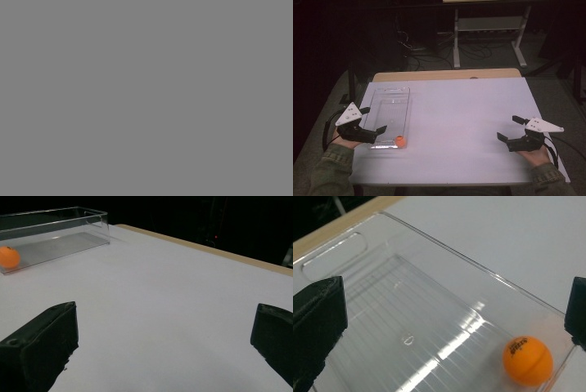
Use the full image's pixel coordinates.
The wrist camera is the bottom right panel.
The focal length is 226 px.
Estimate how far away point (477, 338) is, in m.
0.241
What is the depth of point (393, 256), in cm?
34.9
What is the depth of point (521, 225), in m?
0.357
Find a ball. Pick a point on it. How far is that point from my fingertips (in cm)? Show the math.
Where the fingertips would meet: pixel (455, 284), depth ≈ 11.4 cm
Ball: pixel (527, 360), depth ≈ 17.7 cm
Forward = object depth − fingertip depth = 17.7 − 11.4 = 6.3 cm
Right of the fingertips ≈ 6.3 cm
Down from the fingertips ≈ 6.4 cm
Total distance = √(forward² + right² + down²) = √(6.3² + 6.3² + 6.4²) = 11.0 cm
